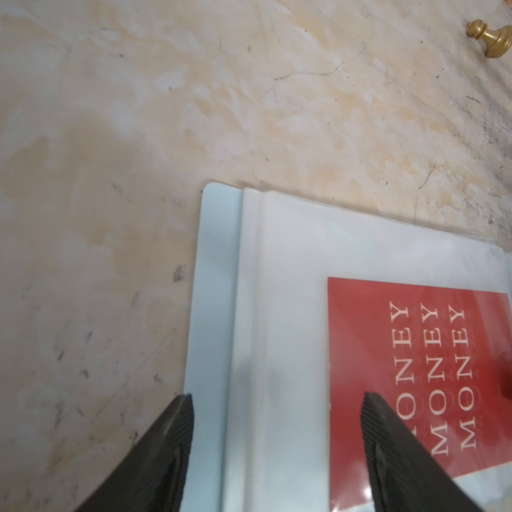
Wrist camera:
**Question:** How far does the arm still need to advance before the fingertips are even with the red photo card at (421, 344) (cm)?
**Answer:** 4.8

